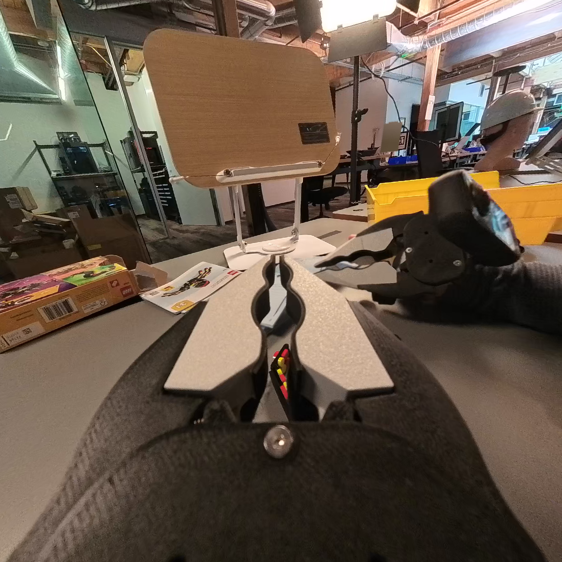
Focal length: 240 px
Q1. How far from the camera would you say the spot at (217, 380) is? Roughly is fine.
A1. 7 cm.

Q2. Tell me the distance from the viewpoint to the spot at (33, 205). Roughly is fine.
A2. 296 cm.

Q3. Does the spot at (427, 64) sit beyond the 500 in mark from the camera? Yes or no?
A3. No.

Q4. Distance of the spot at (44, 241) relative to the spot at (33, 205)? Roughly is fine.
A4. 150 cm.

